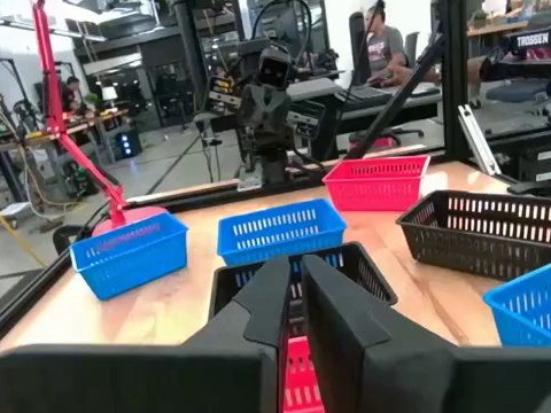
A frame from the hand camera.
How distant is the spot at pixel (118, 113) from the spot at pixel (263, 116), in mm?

4326 millimetres

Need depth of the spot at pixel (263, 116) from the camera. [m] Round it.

0.52 metres

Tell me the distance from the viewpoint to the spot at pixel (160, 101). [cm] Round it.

450 centimetres

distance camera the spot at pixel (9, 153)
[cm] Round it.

406 centimetres

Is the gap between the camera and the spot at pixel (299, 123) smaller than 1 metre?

yes

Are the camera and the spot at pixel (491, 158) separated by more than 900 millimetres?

no

